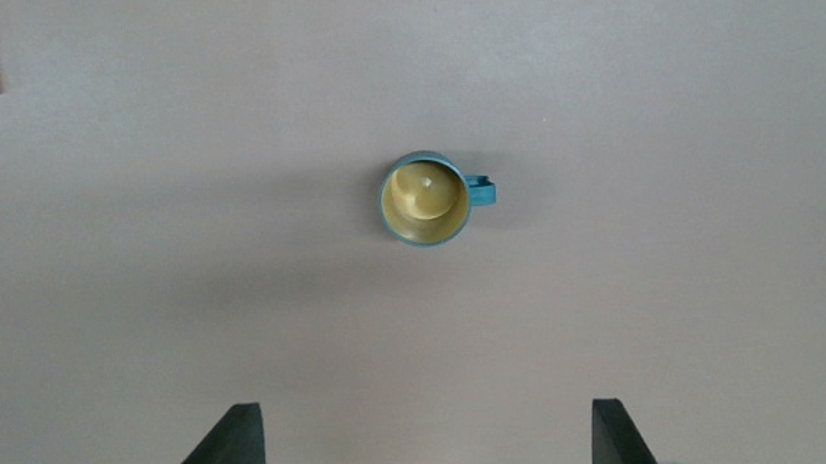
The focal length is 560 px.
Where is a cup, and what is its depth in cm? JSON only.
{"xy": [428, 202], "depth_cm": 58.7}
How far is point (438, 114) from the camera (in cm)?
57.7
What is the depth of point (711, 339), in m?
0.642
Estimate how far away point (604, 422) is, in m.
0.140
